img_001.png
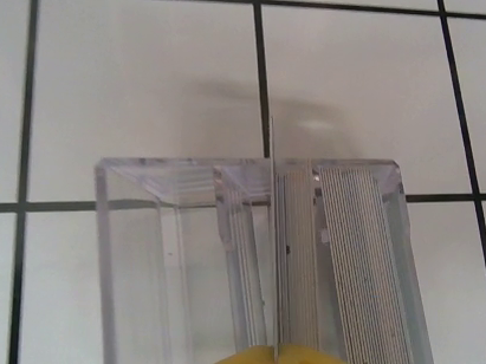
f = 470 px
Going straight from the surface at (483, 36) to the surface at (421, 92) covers 5.4 cm.
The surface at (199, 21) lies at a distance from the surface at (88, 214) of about 10.2 cm.
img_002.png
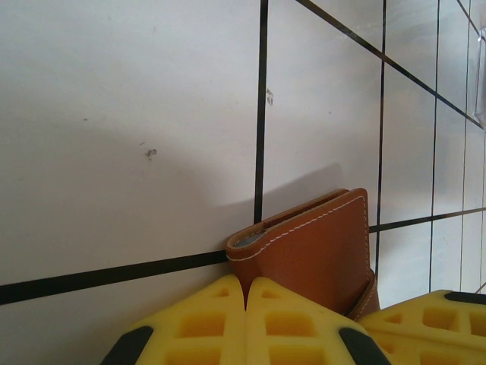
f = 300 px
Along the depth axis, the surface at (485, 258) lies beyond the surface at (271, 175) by 27.9 cm.
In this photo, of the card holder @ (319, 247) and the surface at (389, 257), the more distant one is the surface at (389, 257).
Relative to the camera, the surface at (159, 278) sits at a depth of 8.3 cm.
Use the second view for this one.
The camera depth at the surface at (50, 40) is 6.4 cm.
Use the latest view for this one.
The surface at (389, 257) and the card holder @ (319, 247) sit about 10.6 cm from each other.
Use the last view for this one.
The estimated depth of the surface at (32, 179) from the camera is 6.3 cm.
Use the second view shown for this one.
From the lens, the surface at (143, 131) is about 7.9 cm away.
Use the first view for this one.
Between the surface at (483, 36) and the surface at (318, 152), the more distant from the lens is the surface at (483, 36).
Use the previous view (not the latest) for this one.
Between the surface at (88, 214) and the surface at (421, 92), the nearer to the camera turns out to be the surface at (88, 214).
